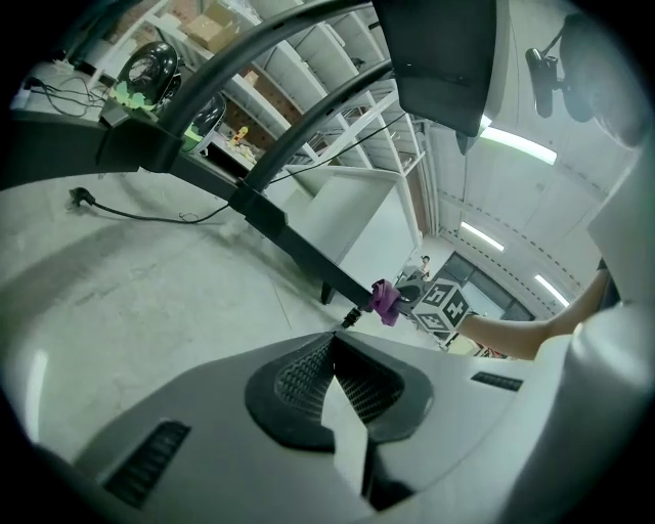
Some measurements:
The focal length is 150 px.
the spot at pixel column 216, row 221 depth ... 0.359 m
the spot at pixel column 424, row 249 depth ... 4.913 m
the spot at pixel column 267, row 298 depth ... 0.286 m
